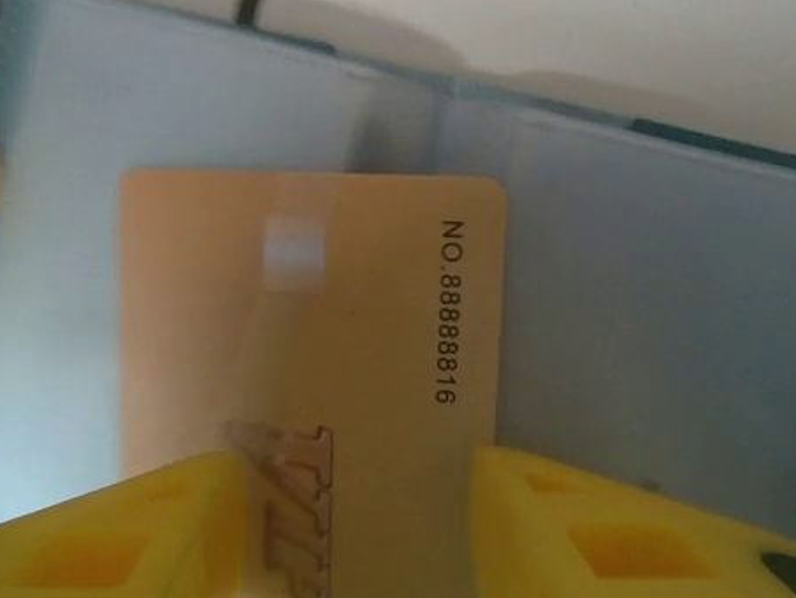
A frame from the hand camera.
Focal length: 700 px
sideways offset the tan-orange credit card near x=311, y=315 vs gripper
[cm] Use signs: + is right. -0.6
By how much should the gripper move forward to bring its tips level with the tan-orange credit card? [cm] 1.3
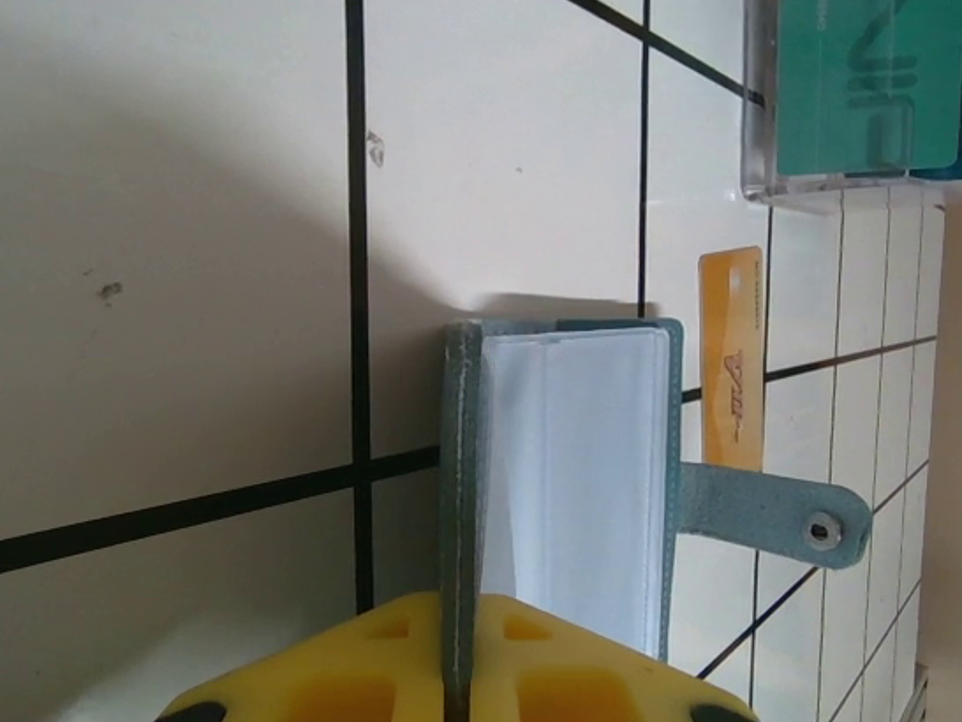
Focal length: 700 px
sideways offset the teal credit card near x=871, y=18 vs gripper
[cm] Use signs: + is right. 13.4
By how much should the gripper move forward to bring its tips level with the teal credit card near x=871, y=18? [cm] 18.2
